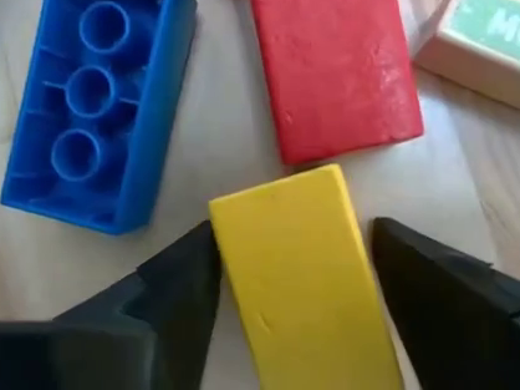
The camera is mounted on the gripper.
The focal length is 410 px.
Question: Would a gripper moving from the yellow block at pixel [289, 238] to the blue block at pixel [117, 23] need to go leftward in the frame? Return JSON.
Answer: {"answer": "yes"}

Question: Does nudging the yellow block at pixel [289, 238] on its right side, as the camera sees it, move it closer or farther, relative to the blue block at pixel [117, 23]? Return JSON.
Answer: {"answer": "closer"}

